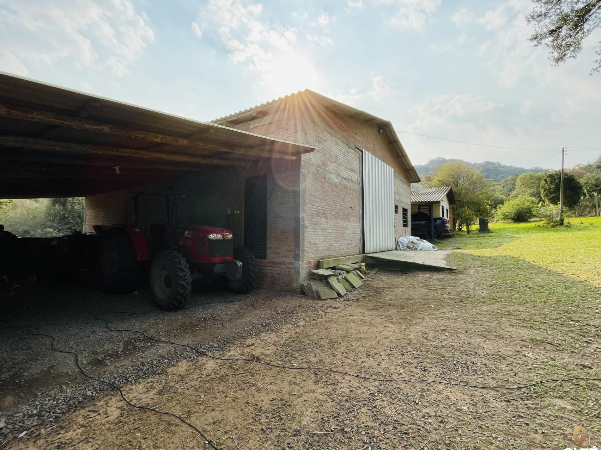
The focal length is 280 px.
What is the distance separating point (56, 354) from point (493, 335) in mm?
5647

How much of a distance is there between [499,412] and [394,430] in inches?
36.5

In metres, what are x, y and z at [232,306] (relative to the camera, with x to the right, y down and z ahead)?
(-1.32, 1.58, 5.55)

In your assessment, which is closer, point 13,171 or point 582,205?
point 13,171

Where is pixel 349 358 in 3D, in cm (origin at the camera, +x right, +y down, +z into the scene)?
(59, 159, 340)

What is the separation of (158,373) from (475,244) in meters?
17.3

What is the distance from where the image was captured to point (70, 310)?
5221 millimetres

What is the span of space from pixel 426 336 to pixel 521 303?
8.35 ft

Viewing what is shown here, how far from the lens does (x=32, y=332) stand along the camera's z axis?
13.5 ft

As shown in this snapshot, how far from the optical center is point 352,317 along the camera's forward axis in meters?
4.98

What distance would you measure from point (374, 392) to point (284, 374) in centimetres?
93

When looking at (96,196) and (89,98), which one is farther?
(96,196)

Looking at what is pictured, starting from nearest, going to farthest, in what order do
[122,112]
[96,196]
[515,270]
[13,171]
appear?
[122,112], [13,171], [515,270], [96,196]

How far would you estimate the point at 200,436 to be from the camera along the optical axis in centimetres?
208

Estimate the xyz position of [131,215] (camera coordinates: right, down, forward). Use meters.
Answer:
(-4.67, -0.28, 7.78)

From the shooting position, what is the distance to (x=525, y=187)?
164ft

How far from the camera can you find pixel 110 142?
4.75 m

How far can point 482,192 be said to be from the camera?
28020mm

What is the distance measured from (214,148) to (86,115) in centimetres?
199

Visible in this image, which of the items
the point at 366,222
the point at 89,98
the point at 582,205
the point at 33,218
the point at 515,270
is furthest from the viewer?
the point at 582,205

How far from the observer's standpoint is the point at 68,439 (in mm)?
2051

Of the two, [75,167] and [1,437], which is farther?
[75,167]

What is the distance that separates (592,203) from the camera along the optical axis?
1161 inches
